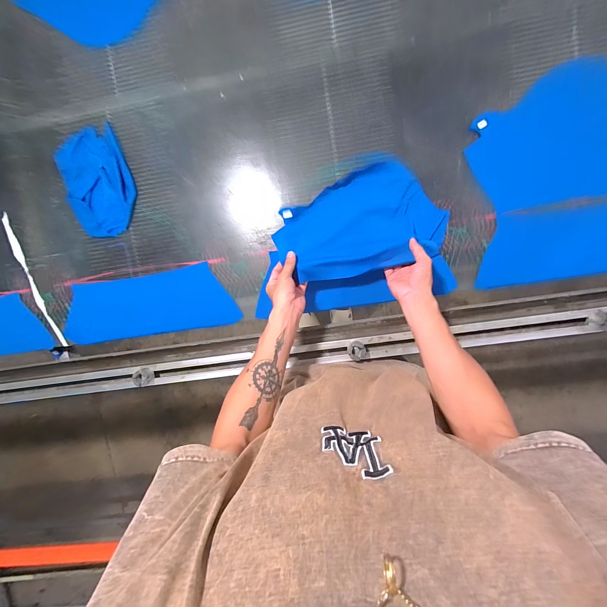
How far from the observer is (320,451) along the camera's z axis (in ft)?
0.903

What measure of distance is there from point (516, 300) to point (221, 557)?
707 mm

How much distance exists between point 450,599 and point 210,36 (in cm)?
89.0

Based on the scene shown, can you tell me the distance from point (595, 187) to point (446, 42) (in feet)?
1.477

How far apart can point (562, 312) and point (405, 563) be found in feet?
2.209

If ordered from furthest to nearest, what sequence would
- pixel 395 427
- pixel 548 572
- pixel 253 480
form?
pixel 395 427, pixel 253 480, pixel 548 572

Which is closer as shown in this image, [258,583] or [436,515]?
[258,583]

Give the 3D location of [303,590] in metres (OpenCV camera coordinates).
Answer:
(0.000, 0.170, 0.166)

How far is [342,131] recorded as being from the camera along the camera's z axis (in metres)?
0.605

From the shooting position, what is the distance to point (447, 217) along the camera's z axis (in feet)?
1.993

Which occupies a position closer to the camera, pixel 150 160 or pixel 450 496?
pixel 450 496

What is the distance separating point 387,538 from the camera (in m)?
0.190

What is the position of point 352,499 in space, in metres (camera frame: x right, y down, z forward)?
(0.039, 0.154, 0.221)

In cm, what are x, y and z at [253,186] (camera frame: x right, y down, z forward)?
(-11.3, -26.4, 63.0)

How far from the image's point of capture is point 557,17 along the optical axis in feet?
1.813

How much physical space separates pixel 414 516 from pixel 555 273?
778 millimetres

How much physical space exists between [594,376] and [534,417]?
1.075ft

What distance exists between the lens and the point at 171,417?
1559 millimetres

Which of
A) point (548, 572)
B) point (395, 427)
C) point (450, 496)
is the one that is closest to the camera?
point (548, 572)

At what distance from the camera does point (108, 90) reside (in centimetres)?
60.5

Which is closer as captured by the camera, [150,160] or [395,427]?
[395,427]

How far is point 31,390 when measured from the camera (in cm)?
70.7

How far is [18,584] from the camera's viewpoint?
63.04 inches
